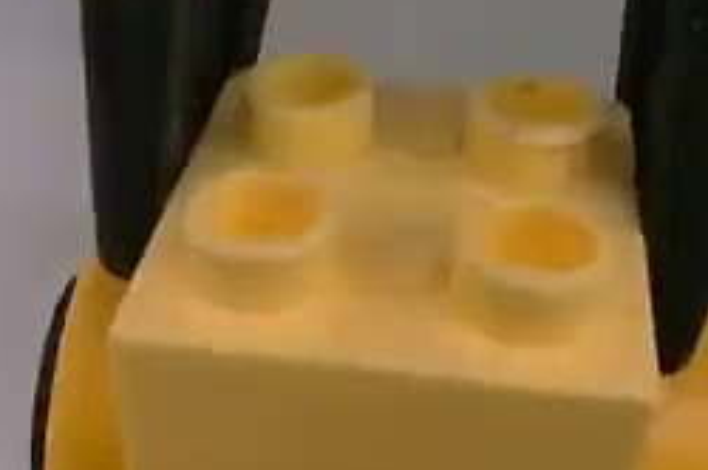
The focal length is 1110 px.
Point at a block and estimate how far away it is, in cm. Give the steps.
Position in the image: (380, 346)
Edge pixels: (129, 293), (653, 346)
Span in the image = √((653 − 129)² + (346 − 293)²) = 527 px
Actual span ≈ 3.2 cm
Distance = focal length × actual span ÷ span in the image = 1110 × 3.2 ÷ 527 = 6.7 cm
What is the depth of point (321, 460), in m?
0.07
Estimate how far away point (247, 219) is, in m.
0.07
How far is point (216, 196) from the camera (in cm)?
7.2
